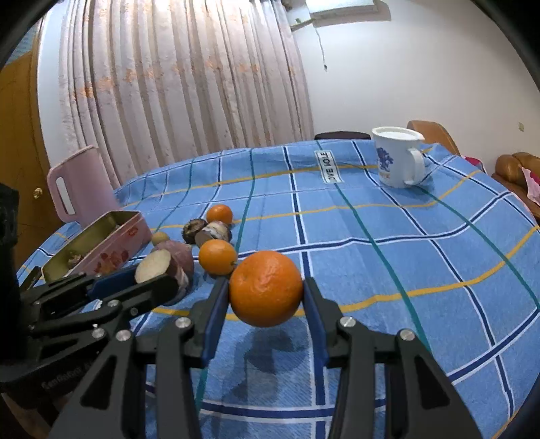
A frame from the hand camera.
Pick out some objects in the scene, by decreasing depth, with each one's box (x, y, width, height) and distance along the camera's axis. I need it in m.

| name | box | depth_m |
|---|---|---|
| white pitcher | [372, 127, 53, 61] | 0.273 |
| small yellow fruit | [151, 231, 19, 15] | 0.257 |
| cut taro root | [195, 221, 37, 27] | 0.225 |
| cut taro root | [135, 249, 54, 42] | 0.134 |

